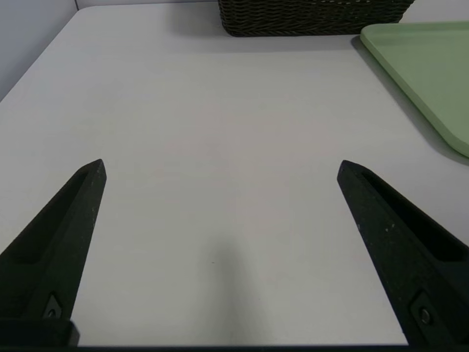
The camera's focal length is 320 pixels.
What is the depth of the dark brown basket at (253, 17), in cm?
42.1
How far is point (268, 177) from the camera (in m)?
0.242
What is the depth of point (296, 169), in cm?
24.7
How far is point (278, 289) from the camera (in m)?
0.179
